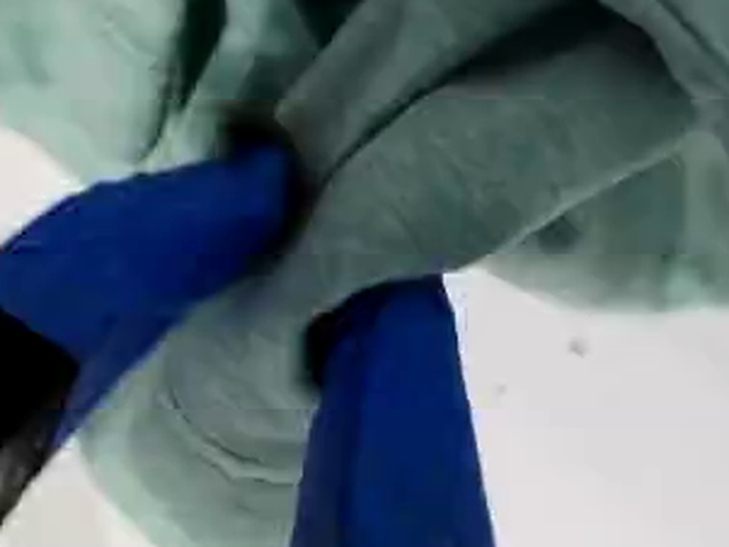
Could you estimate how far the point at (606, 446) is from the camera (mm)?
Approx. 257 millimetres
How far back from the lens is the point at (541, 524) (mm)?
Approx. 276 millimetres
Work out how far the point at (623, 419) is from the camera's viewpoint. [mm]
Approx. 252 millimetres
distance from camera to the point at (555, 463) (mm)?
Approx. 267 millimetres
Guess how far the point at (517, 424) is from the lens. [mm]
Approx. 270 millimetres
Quick one: depth of the point at (713, 473) (mm)?
Approx. 243 millimetres
What's the distance from my viewpoint to the point at (640, 494) (mm)?
Approx. 256 millimetres
